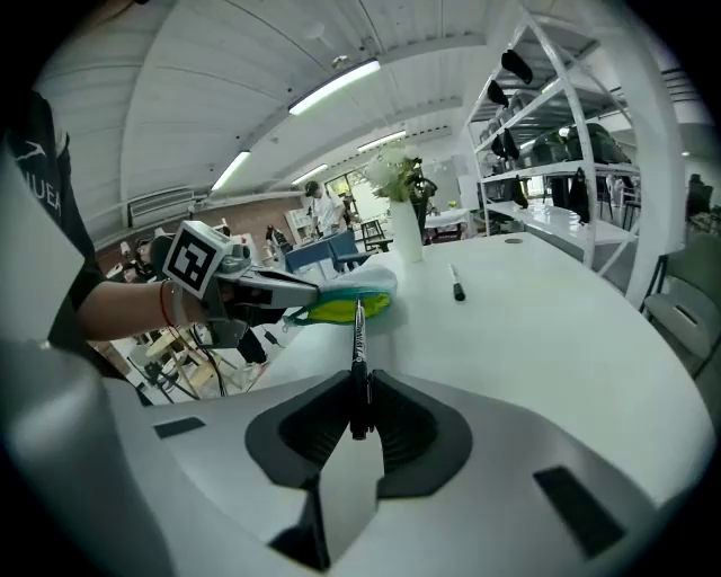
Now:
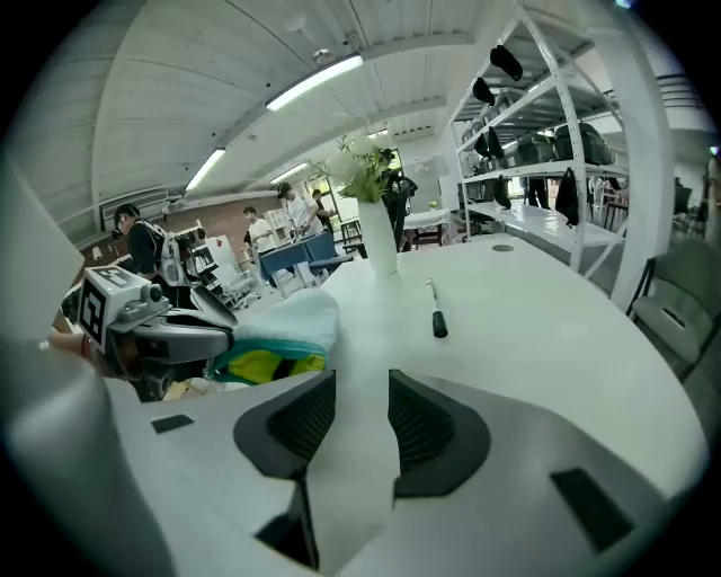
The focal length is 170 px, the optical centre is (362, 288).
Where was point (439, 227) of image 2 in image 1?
[459, 226]
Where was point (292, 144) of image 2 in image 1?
[313, 146]
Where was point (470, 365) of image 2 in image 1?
[482, 318]
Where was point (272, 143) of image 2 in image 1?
[293, 145]
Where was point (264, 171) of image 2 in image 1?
[285, 173]
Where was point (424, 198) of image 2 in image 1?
[444, 198]
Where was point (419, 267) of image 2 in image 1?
[440, 257]
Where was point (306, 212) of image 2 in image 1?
[332, 211]
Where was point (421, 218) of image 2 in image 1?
[441, 217]
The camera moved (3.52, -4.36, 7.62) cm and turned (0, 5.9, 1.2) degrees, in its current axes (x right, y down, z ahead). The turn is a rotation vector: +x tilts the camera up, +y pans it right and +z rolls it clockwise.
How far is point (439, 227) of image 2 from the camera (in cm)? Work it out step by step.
Same point in image 1: (459, 226)
Lens distortion: too large to triangulate
Estimated depth ≈ 186.2 cm
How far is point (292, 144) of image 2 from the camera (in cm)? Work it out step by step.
Same point in image 1: (313, 146)
Lens distortion: too large to triangulate
Estimated depth ≈ 293.6 cm
